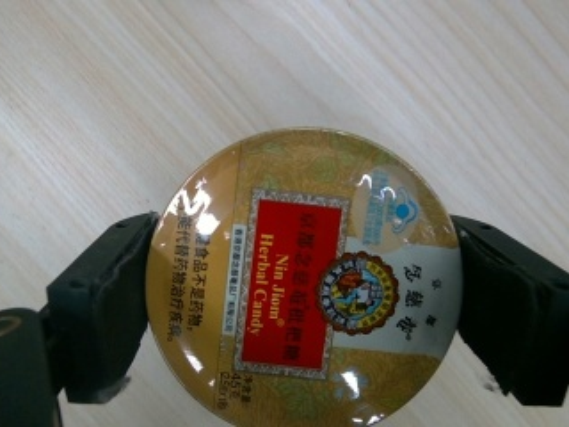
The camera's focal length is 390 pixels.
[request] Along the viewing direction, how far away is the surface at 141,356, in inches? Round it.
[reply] About 7 in.
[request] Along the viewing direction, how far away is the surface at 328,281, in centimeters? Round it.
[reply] Around 7 cm.
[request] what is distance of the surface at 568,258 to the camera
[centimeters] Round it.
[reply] Estimated at 20 cm.
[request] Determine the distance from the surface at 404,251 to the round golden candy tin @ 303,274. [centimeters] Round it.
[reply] Best guess: 2 cm.
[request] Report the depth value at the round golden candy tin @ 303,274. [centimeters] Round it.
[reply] The round golden candy tin @ 303,274 sits about 7 cm away.
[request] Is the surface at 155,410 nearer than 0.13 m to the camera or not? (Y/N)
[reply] N.
